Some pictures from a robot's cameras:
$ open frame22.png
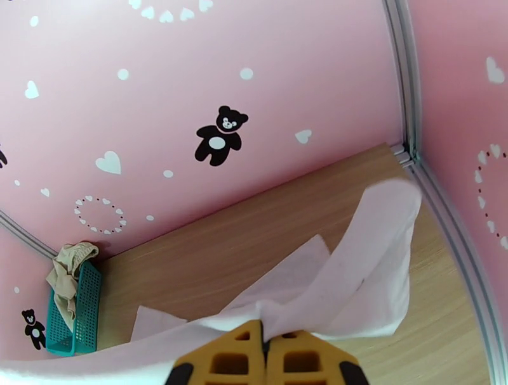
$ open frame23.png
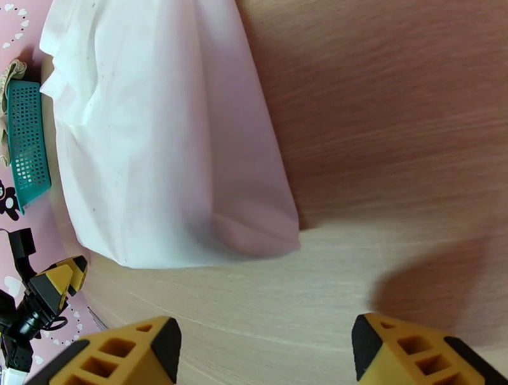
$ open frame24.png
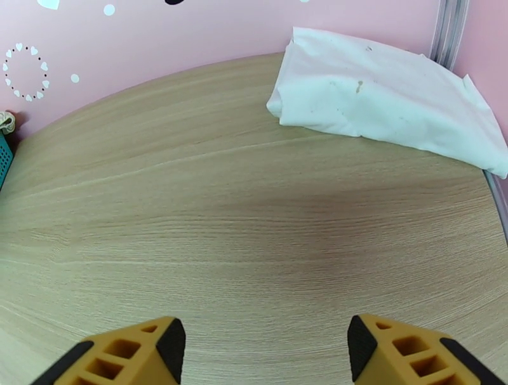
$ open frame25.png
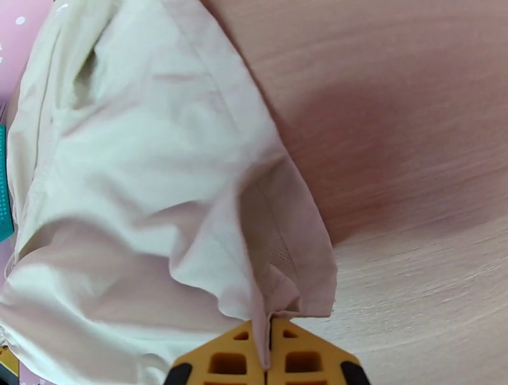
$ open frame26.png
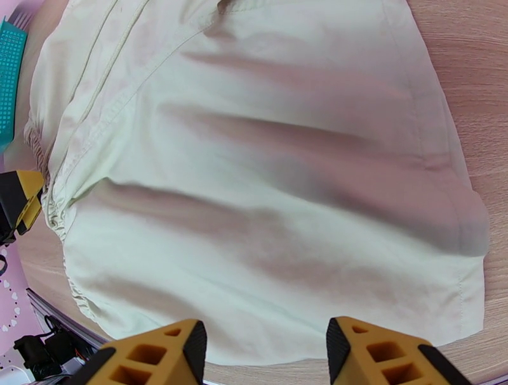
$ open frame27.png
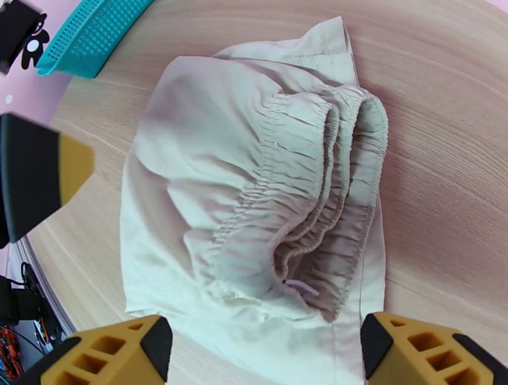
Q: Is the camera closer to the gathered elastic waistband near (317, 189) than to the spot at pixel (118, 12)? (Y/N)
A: Y.
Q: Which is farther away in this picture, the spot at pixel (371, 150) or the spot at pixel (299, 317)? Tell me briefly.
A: The spot at pixel (371, 150) is the more distant one.
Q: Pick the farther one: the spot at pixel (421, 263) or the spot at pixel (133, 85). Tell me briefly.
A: I'd go with the spot at pixel (133, 85).
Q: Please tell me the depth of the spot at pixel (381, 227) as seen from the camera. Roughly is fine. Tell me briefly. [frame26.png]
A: Roughly 0.15 m.
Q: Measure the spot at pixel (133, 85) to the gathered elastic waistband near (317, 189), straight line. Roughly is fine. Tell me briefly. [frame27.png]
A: Just about 0.32 m.
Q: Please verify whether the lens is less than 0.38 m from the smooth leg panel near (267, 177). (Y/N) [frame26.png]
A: Y.
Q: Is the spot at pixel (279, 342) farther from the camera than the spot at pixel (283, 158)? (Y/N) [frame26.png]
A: Y.
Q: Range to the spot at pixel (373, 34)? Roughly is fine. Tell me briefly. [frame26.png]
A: Close to 0.13 m.
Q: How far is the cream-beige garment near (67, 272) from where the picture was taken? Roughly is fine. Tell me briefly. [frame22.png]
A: It's roughly 0.64 m from the lens.
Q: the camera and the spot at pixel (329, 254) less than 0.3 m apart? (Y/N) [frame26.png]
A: Y.
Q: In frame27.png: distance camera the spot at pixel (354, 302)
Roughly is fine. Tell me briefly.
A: About 0.18 m.
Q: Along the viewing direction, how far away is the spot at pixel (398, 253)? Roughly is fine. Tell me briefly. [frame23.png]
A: 0.08 m.
